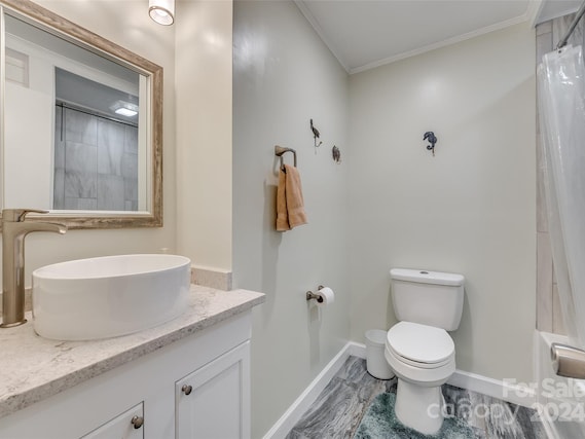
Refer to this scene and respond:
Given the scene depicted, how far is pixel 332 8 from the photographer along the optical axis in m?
1.65

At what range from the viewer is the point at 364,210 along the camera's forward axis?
2.26 meters

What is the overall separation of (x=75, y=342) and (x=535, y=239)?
7.61 ft

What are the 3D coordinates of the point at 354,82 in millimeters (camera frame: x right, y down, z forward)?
(516, -1157, 2321)

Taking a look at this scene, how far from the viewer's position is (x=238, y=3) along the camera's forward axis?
46.2 inches

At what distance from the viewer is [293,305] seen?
1.56 m

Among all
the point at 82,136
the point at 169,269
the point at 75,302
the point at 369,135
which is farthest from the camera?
the point at 369,135

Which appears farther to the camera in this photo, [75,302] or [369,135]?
[369,135]

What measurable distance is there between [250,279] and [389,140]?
1.60 metres

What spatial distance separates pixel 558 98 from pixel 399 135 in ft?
2.83

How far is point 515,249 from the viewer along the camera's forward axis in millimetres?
1792

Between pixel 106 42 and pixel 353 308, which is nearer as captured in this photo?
pixel 106 42

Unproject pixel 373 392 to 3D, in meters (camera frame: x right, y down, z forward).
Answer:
(0.54, 1.16, 1.85)

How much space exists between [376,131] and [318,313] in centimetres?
148

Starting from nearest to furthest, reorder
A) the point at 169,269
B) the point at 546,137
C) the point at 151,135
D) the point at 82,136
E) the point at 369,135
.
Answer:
the point at 169,269 → the point at 82,136 → the point at 151,135 → the point at 546,137 → the point at 369,135

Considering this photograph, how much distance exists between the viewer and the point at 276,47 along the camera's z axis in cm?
143

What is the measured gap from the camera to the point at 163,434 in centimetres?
76

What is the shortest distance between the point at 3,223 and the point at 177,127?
0.79 metres

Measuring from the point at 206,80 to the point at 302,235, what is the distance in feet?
3.18

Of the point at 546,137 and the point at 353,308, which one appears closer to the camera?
the point at 546,137

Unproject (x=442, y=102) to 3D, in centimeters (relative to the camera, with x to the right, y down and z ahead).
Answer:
(107, -84, 199)

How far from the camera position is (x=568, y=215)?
1.38m

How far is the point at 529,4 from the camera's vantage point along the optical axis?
1.65m
